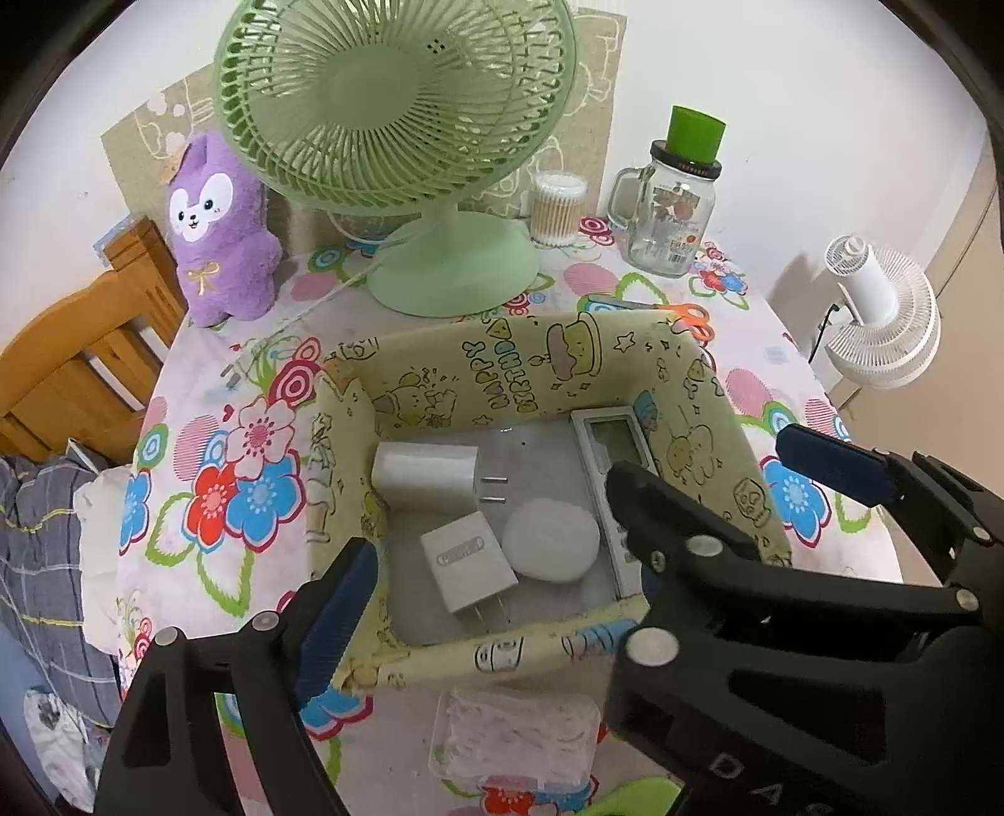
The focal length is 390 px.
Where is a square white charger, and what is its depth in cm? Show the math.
Pixel: (468, 569)
Endpoints: (433, 576), (500, 546)
Size in the image = √((500 - 433)² + (576 - 546)²) = 73 px
Physical size ≈ 3.9 cm
Depth = focal length × physical size / size in the image = 390 × 3.9 / 73 = 20.8 cm
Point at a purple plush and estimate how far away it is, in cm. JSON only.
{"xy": [217, 233], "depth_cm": 25.0}
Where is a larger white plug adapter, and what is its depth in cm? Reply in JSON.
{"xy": [424, 474], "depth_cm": 19.6}
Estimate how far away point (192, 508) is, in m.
0.231
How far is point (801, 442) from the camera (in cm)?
12.3
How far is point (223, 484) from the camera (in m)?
0.243
